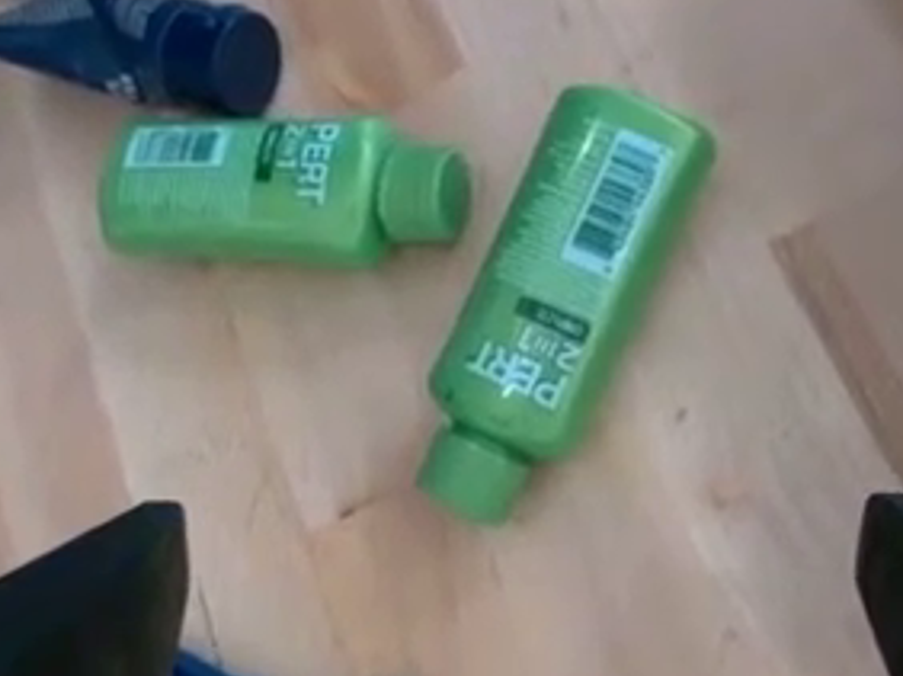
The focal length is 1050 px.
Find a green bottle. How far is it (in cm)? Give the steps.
Location: (622, 158)
Edge pixels: (458, 514), (648, 100)
Span in pixels = sqrt((648 - 458)^2 + (514 - 100)^2) = 456 px
True span ≈ 9.8 cm
Depth = focal length * true span / span in pixels = 1050 * 9.8 / 456 = 22.6 cm
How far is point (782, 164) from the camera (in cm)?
23.7
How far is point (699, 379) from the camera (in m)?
0.23
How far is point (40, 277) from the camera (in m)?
0.31
